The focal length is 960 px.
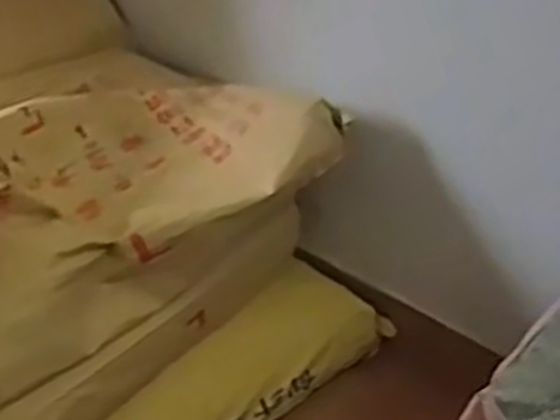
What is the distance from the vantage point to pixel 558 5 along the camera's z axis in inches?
49.76

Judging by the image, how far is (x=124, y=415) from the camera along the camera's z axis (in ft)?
4.16

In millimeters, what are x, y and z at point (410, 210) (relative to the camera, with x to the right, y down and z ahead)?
(203, 1, 1485)

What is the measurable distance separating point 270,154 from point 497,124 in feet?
1.13

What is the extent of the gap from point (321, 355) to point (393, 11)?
54.0 cm

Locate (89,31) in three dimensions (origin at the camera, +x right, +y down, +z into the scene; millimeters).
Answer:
(-297, -277, 1610)

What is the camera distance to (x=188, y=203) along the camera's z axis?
1.23 metres

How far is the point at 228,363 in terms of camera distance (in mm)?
1377

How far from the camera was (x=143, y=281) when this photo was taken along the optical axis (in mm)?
1218

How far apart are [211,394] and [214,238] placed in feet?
0.89

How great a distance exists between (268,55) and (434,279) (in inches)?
18.31

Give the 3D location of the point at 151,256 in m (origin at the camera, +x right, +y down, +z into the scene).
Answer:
(-0.156, 0.059, 1.206)

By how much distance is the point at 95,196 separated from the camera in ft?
4.39

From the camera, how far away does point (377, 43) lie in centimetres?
156.0

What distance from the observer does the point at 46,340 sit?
1.09m

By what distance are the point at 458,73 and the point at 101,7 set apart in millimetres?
606

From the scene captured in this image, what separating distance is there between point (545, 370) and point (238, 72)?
3.969 ft

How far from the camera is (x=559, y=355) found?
55.2 centimetres
